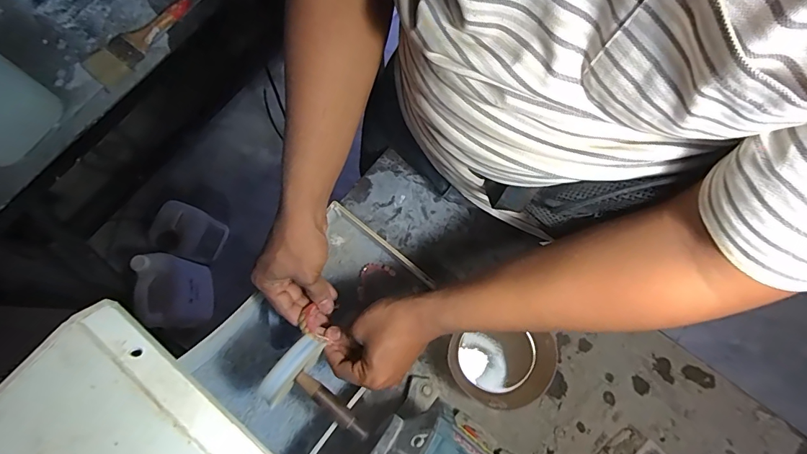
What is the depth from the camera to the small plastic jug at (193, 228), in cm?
127.7
